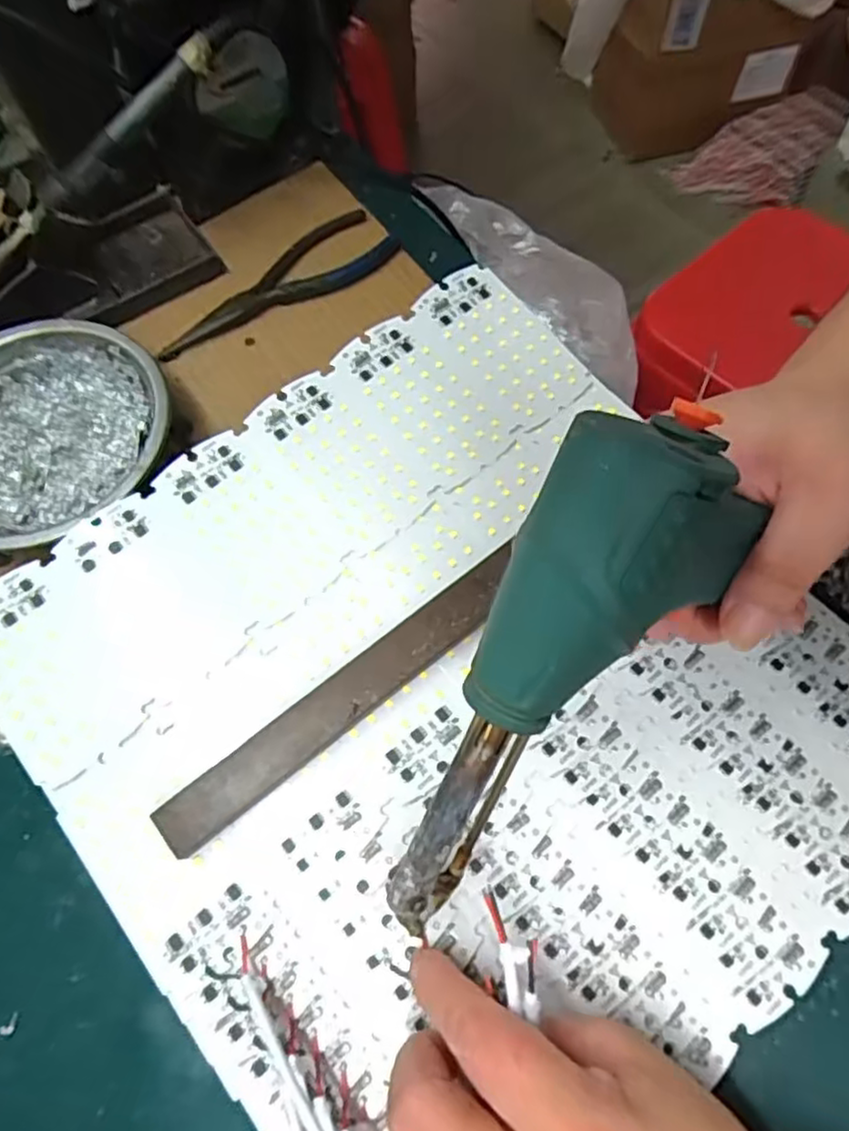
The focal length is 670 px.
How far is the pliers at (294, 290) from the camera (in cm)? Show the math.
Opposite edges: (158, 355), (391, 237)
True size across the view ≈ 15.6 cm
Apparent size = √((391 − 158)² + (355 − 237)²) = 261 px
Distance from the camera = focal length × true size / apparent size = 670 × 15.6 / 261 = 40.0 cm
